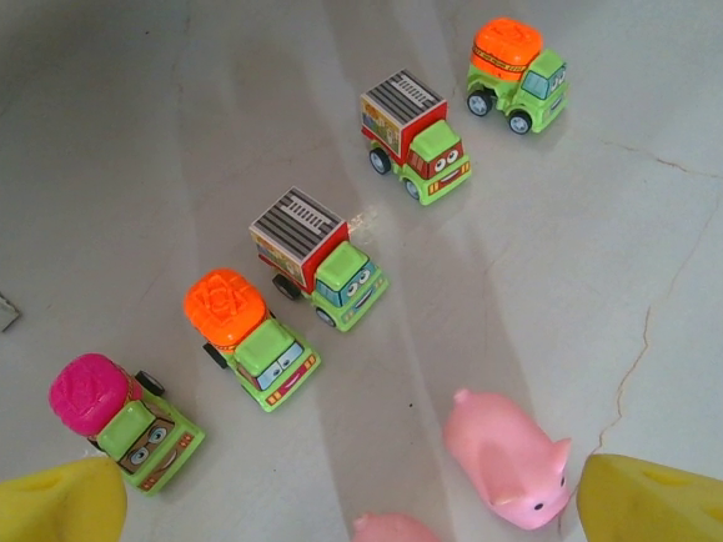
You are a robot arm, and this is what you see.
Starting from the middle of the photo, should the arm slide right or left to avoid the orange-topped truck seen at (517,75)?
left
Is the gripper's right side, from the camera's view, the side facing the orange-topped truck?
yes
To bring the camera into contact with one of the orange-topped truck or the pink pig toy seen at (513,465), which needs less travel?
the pink pig toy
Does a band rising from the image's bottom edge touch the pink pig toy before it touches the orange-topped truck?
yes
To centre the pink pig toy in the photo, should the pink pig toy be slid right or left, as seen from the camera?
left
